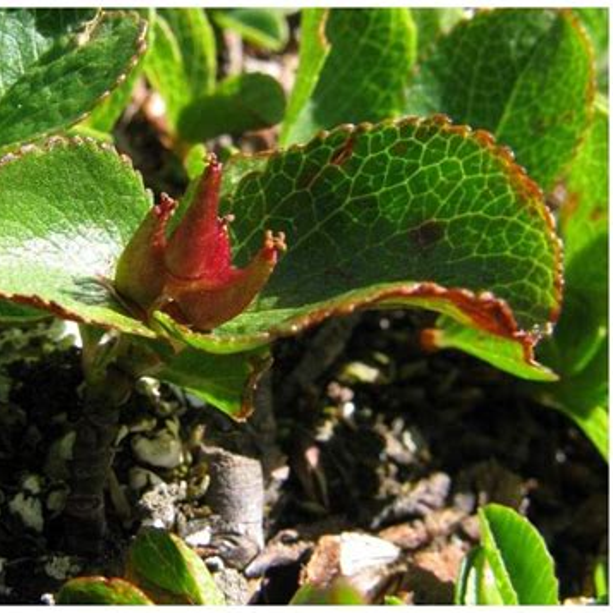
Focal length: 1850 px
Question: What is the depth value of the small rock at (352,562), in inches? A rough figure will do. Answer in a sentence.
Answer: In camera coordinates, the small rock at (352,562) has a depth of 3 in.

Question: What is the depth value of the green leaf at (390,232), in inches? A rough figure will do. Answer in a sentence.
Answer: In camera coordinates, the green leaf at (390,232) has a depth of 3 in.

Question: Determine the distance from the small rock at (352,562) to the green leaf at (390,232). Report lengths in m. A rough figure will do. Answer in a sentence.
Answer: The straight-line distance between the small rock at (352,562) and the green leaf at (390,232) is 0.02 m.

